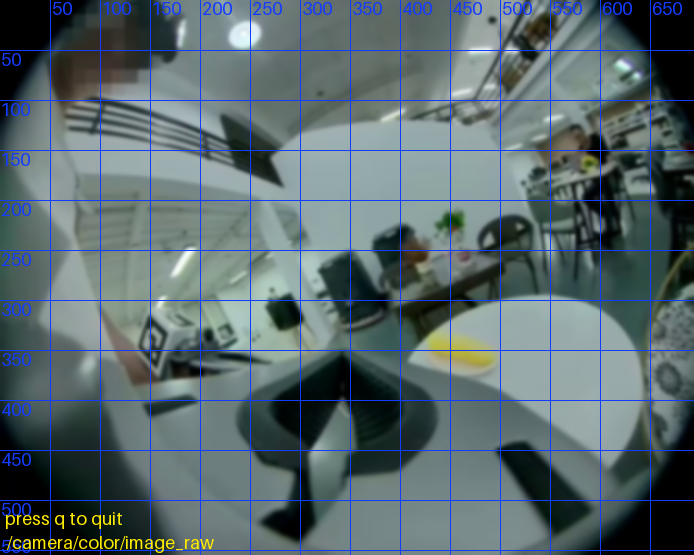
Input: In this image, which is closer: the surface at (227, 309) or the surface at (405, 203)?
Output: the surface at (405, 203)
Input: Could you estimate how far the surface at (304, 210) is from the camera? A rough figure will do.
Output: 2.9 m
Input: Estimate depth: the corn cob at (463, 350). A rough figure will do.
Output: 0.3 m
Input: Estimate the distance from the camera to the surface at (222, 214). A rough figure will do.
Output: 2.2 m
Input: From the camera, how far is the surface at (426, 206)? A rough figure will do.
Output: 2.4 m
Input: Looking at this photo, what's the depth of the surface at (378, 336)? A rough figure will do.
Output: 1.9 m
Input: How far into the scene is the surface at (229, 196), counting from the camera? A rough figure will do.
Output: 1.7 m
